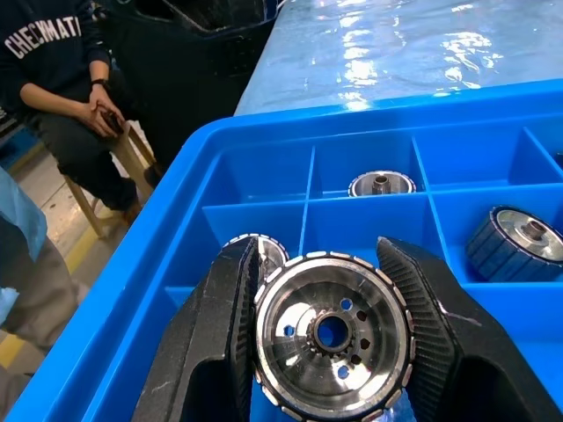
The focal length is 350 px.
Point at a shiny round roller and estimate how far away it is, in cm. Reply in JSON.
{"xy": [331, 336], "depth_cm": 8.1}
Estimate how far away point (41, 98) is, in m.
0.96
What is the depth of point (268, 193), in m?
0.21
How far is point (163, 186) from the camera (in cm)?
16.7
